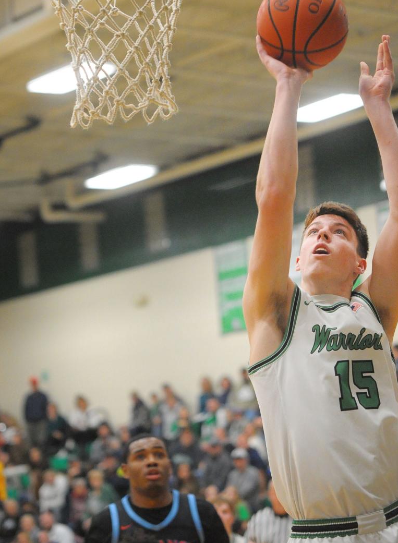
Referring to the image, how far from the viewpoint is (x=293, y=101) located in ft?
9.16

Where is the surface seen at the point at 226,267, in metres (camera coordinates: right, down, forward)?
(0.48, -0.06, 16.51)

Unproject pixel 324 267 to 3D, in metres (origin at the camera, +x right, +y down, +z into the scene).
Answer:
(0.39, -0.01, 2.89)

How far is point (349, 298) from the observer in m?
2.96

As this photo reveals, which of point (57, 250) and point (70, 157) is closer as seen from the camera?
point (70, 157)

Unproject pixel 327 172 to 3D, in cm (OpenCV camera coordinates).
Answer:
(202, -155, 1464)

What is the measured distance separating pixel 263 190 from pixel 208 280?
46.5ft

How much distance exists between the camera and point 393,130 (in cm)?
301

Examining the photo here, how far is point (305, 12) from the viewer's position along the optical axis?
3030mm

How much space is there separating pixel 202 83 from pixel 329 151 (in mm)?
2582

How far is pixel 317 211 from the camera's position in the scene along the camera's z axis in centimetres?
308

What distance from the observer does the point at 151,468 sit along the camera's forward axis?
13.8 ft

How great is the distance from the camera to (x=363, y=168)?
14.1 meters

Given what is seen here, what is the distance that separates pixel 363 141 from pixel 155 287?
5.53 meters

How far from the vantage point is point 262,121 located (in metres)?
15.0

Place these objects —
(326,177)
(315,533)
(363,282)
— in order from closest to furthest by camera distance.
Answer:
1. (315,533)
2. (363,282)
3. (326,177)

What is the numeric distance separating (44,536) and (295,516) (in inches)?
401

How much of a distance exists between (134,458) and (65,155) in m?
12.6

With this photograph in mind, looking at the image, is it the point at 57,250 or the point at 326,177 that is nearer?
the point at 326,177

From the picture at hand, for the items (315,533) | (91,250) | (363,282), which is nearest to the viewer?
(315,533)

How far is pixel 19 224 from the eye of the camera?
66.4 feet

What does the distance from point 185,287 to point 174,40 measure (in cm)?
647
